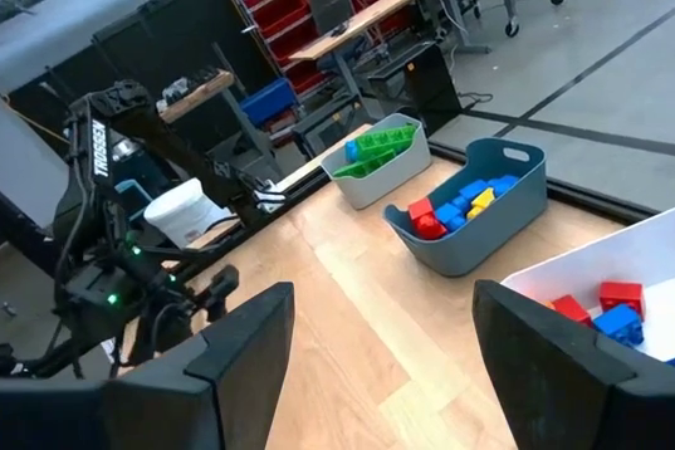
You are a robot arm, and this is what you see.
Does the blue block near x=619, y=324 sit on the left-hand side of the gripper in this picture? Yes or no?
No.
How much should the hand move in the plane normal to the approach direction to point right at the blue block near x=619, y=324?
Right by 9 inches and down by 6 inches.
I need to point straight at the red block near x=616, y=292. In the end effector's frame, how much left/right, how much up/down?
Right by 9 inches and down by 5 inches.
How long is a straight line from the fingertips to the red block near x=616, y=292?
14 inches.
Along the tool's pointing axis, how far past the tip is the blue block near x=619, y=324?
8 inches.
